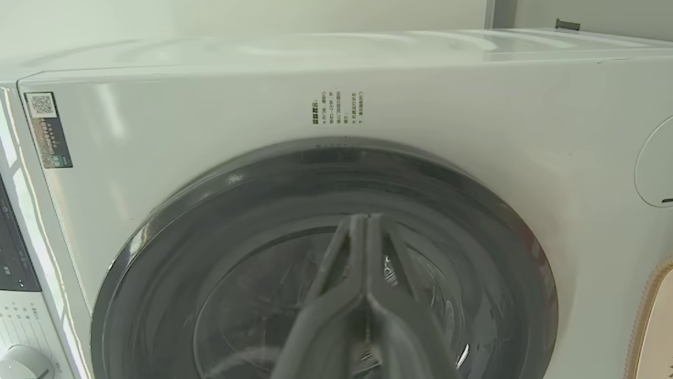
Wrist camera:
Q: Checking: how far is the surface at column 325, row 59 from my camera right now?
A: around 46.3 centimeters
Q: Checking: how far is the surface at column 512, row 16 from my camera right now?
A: around 105.5 centimeters
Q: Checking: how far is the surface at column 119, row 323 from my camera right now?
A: around 46.5 centimeters
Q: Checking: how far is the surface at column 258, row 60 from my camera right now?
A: around 47.1 centimeters
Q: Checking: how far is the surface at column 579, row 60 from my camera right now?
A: around 42.1 centimeters
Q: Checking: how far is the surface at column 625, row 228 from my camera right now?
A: around 47.6 centimeters
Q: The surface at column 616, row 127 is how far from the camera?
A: around 43.9 centimeters
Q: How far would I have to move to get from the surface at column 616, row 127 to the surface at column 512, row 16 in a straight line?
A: around 71.7 centimeters
